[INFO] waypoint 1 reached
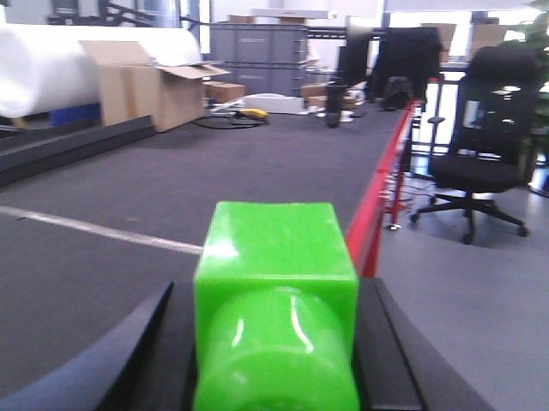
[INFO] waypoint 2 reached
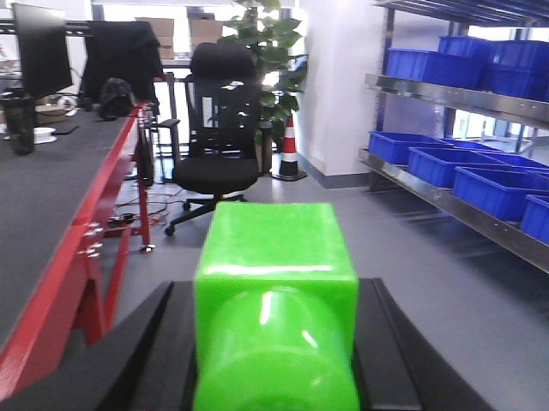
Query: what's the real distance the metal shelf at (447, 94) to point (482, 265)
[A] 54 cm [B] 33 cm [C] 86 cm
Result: [C] 86 cm
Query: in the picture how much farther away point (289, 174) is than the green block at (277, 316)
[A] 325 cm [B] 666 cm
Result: [A] 325 cm
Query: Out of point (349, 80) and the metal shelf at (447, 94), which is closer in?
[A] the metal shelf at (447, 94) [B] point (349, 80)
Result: [A] the metal shelf at (447, 94)
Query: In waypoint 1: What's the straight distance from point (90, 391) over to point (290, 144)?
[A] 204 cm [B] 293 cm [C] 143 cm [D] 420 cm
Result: [C] 143 cm
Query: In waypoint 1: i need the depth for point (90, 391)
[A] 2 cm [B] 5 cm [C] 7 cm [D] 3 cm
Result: [C] 7 cm
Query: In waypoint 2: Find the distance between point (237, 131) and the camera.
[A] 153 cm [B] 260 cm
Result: [B] 260 cm
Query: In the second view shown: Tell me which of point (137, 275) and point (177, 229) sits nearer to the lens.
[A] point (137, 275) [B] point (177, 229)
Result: [A] point (137, 275)
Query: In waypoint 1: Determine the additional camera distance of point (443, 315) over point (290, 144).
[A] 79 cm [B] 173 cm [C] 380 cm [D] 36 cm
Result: [A] 79 cm
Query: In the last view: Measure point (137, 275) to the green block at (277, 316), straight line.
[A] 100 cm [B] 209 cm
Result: [B] 209 cm
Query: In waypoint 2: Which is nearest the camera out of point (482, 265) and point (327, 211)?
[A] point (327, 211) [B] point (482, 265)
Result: [A] point (327, 211)
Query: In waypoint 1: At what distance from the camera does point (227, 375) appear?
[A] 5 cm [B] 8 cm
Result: [B] 8 cm
